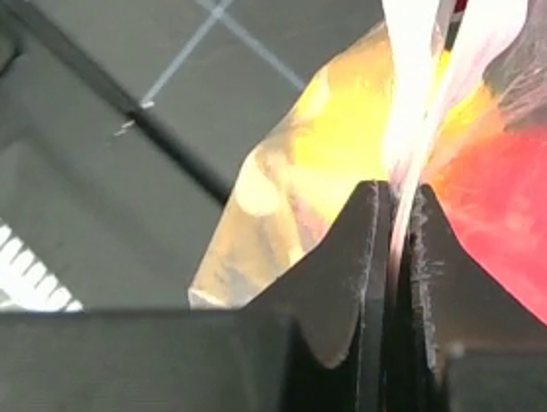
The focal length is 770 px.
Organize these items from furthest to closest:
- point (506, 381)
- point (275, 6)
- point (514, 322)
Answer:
point (275, 6) → point (514, 322) → point (506, 381)

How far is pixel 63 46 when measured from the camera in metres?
0.497

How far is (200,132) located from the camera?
18.57 inches

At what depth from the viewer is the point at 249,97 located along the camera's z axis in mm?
460

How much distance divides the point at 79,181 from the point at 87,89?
2.22 inches

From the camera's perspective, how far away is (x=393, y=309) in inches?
3.33

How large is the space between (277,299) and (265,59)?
1.246 feet

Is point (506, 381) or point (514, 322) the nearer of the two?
point (506, 381)

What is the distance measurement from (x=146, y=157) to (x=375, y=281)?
1.308 feet

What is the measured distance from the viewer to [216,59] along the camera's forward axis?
1.529 feet

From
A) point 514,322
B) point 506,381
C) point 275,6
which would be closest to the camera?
point 506,381

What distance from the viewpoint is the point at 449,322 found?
0.079 metres

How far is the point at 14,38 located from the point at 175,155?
0.128 meters

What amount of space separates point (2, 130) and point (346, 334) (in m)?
0.471

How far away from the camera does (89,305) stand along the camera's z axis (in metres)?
0.496

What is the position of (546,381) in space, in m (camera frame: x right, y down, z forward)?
(0.012, 0.008, 0.032)

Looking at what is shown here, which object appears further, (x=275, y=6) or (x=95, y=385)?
(x=275, y=6)

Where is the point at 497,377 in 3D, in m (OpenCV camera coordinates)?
(0.010, 0.007, 0.033)

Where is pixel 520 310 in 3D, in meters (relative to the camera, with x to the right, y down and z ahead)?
(0.027, 0.012, 0.084)

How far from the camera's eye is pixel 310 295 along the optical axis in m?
0.089

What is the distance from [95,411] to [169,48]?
1.497 feet

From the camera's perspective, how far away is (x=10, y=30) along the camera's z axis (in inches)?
19.79
